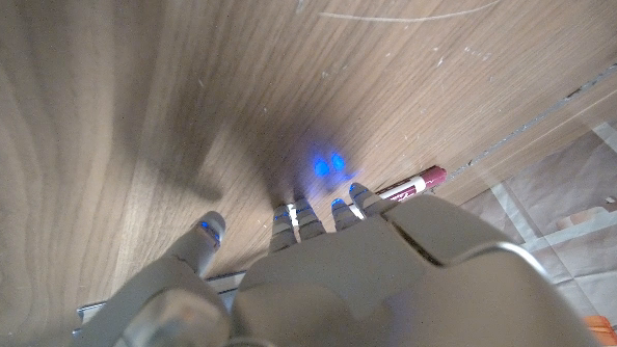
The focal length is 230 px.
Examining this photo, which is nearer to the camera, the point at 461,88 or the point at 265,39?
the point at 265,39

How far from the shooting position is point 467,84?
0.532ft

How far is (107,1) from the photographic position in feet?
0.229

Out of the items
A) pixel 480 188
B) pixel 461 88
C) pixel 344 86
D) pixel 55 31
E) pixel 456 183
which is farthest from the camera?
pixel 480 188

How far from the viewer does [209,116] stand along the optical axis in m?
0.114

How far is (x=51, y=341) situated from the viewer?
316mm

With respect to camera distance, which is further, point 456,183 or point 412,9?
point 456,183

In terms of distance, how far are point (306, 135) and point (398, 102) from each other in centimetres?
6.3

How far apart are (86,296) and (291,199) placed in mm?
231

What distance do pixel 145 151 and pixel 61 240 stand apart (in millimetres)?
100

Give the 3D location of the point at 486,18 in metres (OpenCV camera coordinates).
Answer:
(0.092, -0.074, 0.121)

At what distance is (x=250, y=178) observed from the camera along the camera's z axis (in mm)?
166

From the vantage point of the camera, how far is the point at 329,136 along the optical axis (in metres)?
0.157

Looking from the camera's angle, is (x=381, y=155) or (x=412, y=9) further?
(x=381, y=155)

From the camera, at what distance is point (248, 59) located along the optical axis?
0.098 m

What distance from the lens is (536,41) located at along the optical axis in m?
0.148

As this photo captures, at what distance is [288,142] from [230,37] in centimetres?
6.9

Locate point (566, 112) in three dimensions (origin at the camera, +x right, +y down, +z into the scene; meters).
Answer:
(0.306, -0.066, 0.274)

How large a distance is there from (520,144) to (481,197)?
0.751 ft

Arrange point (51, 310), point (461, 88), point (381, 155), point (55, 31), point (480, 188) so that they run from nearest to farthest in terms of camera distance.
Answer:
point (55, 31) → point (461, 88) → point (381, 155) → point (51, 310) → point (480, 188)

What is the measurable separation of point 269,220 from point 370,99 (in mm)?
150

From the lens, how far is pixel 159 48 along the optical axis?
0.274 feet

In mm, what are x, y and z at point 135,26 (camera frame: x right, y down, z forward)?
(-57, -44, 77)
